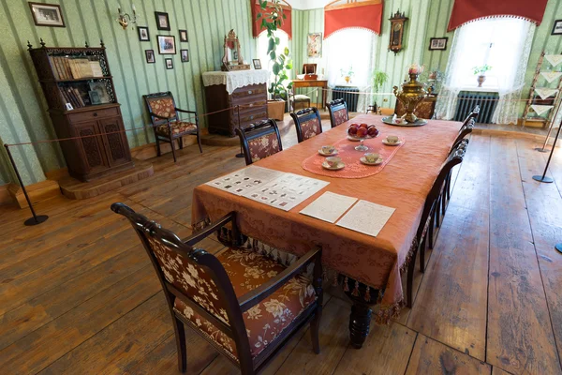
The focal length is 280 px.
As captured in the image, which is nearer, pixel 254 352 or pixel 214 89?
pixel 254 352

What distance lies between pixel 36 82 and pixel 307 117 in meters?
3.11

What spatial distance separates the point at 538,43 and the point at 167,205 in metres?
6.68

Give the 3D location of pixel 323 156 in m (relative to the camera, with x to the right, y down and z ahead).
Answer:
(0.31, -0.23, 2.04)

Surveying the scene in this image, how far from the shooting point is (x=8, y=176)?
10.5ft

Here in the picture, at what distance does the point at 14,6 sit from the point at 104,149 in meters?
1.63

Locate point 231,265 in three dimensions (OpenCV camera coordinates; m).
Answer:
(-0.24, 0.38, 1.39)

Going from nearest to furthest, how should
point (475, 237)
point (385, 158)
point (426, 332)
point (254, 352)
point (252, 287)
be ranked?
point (254, 352) → point (252, 287) → point (426, 332) → point (385, 158) → point (475, 237)

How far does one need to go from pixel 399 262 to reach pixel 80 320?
1835mm

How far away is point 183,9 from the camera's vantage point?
4.45 m

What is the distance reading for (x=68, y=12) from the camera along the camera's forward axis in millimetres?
3318

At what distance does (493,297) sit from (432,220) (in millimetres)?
564

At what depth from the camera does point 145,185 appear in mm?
3533

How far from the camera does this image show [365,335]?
140 cm

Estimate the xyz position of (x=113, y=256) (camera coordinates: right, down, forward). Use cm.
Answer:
(-131, 54, 222)

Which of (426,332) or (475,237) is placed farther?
(475,237)

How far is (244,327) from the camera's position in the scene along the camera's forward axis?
0.95 metres

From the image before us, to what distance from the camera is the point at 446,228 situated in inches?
96.9

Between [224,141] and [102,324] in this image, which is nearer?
[102,324]

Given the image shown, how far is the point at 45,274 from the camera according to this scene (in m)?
2.06

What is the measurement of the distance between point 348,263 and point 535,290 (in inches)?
59.0

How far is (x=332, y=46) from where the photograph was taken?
7020mm

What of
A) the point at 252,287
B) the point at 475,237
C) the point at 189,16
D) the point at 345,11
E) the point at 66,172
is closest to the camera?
the point at 252,287
